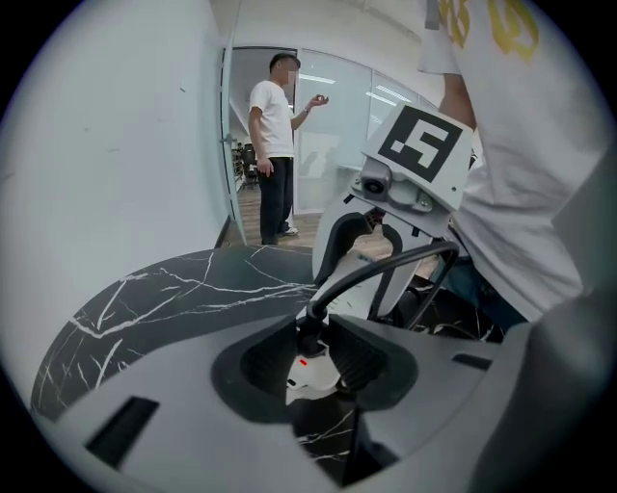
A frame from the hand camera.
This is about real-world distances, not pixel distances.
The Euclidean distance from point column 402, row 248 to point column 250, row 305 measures 16.6 centimetres.
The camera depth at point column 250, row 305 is 15.4 centimetres.
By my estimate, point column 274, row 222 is 128.0 centimetres from the camera.
